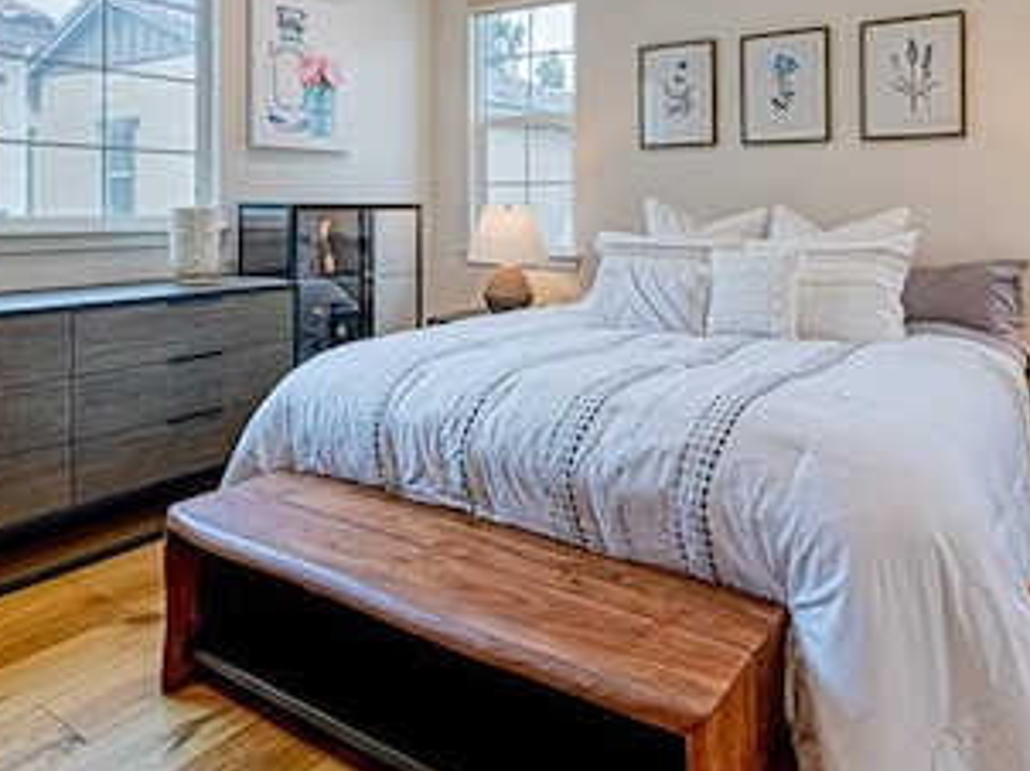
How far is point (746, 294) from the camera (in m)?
2.867
